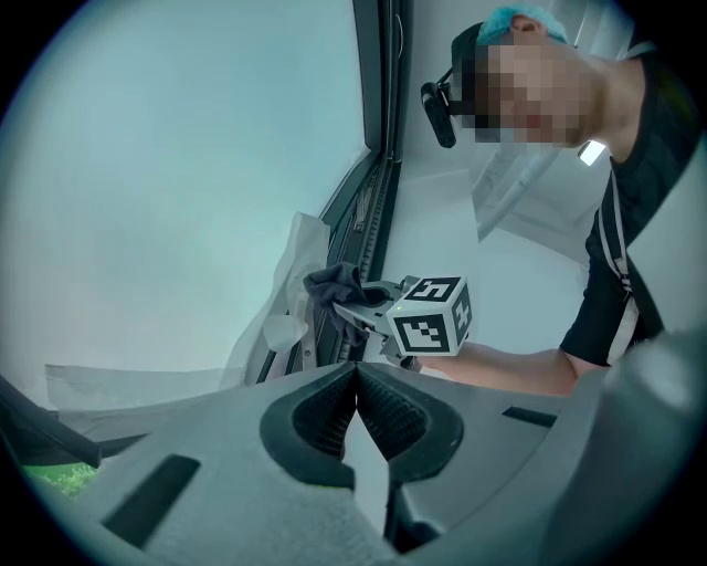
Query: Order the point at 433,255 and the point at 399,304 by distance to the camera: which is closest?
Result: point at 399,304
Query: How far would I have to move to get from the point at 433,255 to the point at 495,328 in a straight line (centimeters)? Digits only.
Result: 127.0
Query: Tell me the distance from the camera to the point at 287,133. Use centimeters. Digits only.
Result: 20.2
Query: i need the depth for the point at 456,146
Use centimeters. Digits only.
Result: 43.3
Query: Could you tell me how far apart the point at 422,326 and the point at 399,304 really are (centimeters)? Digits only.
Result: 3.4
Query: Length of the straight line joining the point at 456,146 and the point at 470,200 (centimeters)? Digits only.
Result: 21.3
